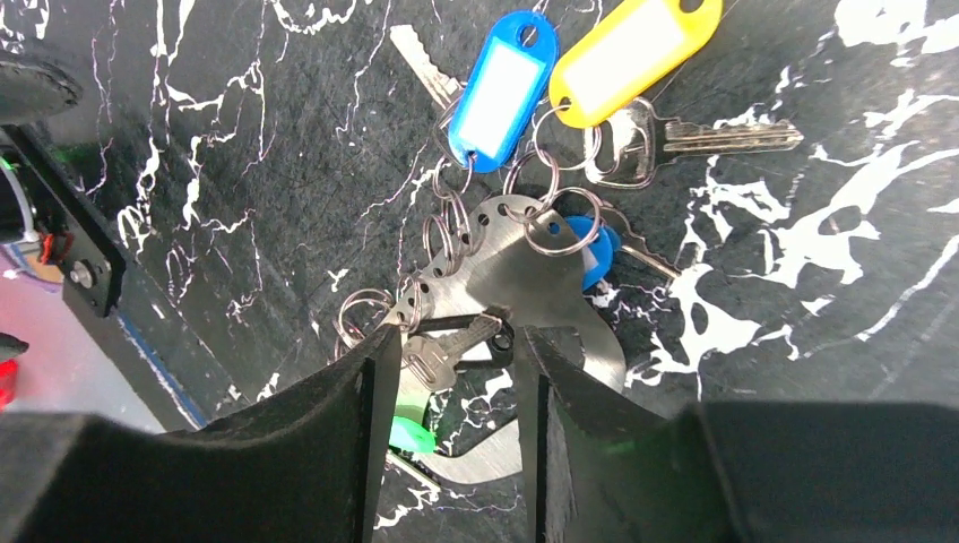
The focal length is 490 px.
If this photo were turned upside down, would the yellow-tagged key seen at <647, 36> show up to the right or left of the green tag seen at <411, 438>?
left
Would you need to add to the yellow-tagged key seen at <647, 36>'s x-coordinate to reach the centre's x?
no
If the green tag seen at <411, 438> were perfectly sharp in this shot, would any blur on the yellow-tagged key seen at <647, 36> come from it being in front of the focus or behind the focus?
in front of the focus
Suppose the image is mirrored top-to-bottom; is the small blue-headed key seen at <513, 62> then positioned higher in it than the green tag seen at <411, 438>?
no
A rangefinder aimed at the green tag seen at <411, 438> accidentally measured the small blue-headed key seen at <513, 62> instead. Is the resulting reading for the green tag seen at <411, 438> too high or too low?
too low
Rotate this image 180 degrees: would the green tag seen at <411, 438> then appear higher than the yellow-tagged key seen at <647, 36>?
yes
